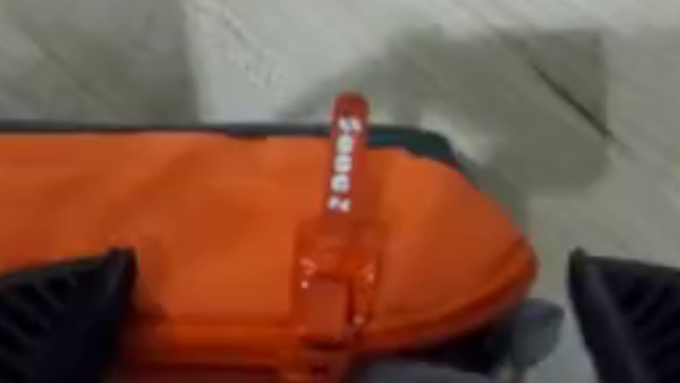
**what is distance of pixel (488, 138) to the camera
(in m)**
0.286 m

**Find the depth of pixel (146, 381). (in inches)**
8.4 in

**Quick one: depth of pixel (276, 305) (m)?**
0.206 m

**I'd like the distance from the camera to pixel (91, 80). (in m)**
0.297 m

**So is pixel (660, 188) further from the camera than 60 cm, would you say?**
no

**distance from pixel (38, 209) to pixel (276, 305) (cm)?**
7.0 cm

